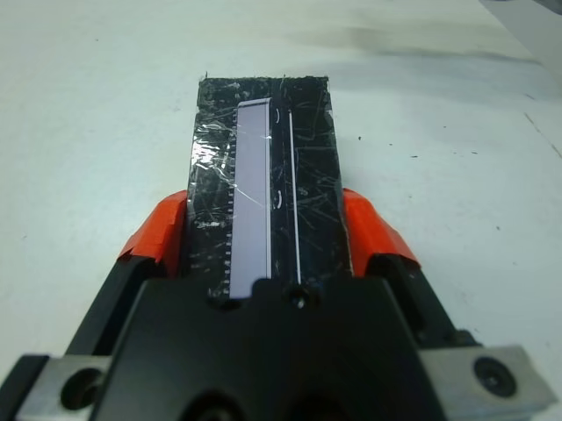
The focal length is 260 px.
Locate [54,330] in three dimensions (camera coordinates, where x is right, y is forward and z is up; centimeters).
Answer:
(-9.1, 11.4, -4.8)

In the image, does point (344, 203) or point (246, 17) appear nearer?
point (344, 203)

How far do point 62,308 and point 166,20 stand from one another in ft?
0.943

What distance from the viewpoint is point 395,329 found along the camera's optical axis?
0.051 m

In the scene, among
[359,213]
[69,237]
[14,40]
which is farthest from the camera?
[14,40]

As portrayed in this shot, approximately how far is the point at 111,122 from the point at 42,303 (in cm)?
12.6

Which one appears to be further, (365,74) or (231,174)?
(365,74)

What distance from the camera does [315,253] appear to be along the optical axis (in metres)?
0.098

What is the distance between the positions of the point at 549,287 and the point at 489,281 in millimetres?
28

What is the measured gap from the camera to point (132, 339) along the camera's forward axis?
5.0cm

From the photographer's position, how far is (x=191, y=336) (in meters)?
0.051

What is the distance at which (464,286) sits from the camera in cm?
11.7

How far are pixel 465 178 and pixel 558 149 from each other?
77 millimetres

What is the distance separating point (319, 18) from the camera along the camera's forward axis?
26.0 centimetres

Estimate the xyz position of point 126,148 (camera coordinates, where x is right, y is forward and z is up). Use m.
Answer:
(-0.090, 0.172, 0.047)

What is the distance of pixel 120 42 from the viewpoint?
0.808ft

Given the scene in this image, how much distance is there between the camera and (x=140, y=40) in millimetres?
247

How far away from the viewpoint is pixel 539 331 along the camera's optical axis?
0.346ft

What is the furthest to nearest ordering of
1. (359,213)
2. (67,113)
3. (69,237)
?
(67,113) → (69,237) → (359,213)

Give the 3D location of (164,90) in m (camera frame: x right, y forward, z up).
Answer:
(-0.077, 0.204, 0.101)

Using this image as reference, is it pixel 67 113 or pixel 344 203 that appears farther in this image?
pixel 67 113

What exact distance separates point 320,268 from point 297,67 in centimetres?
18.6

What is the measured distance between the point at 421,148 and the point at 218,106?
0.123 m
